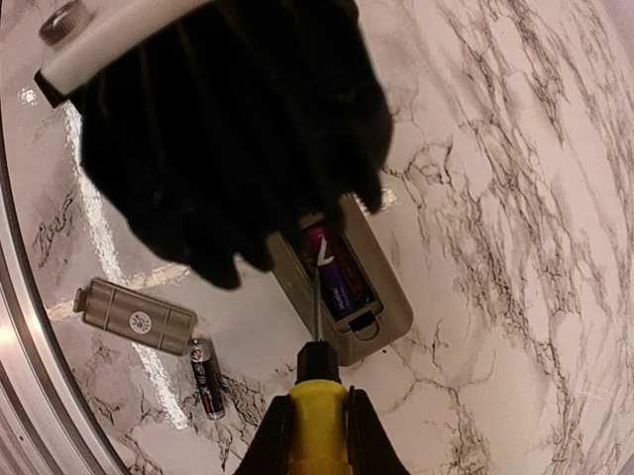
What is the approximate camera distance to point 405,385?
186mm

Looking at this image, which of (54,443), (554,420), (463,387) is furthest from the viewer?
(554,420)

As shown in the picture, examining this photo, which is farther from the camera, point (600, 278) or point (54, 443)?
point (600, 278)

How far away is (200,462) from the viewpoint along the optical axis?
0.504 ft

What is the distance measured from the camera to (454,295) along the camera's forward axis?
19.5 centimetres

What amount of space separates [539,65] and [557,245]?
6.27 inches

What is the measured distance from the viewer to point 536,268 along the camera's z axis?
0.218 metres

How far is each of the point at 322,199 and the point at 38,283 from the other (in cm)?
17.2

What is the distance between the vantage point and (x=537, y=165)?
22.1cm

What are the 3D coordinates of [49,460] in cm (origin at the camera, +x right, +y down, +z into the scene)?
(-15.2, 13.2, 12.8)

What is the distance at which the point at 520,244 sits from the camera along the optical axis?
213 mm

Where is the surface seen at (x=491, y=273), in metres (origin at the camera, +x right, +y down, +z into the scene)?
(0.121, 0.026, 0.204)

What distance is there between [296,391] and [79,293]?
0.119 m

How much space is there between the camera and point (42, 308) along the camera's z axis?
135 millimetres

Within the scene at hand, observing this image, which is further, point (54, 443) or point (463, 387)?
point (463, 387)

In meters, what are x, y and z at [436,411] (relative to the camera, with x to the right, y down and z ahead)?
(0.083, 0.115, 0.192)

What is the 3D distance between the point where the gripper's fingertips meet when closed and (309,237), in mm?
74

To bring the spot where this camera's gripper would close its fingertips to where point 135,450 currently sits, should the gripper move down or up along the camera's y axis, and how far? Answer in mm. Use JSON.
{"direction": "down", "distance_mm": 67}

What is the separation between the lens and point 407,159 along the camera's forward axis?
0.618ft

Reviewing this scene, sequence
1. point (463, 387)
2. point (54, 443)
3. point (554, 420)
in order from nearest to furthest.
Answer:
point (54, 443)
point (463, 387)
point (554, 420)

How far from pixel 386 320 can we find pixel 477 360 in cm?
9.9

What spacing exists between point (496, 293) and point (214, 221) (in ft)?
0.733

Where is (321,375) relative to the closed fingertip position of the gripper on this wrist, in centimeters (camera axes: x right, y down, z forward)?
(0.1, -1.0, 0.0)

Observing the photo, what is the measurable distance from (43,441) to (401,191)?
256 mm

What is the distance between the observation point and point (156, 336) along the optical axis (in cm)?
14.9

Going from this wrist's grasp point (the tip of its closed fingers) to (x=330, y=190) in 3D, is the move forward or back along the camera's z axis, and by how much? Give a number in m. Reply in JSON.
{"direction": "back", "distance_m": 0.058}

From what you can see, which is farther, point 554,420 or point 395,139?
point 554,420
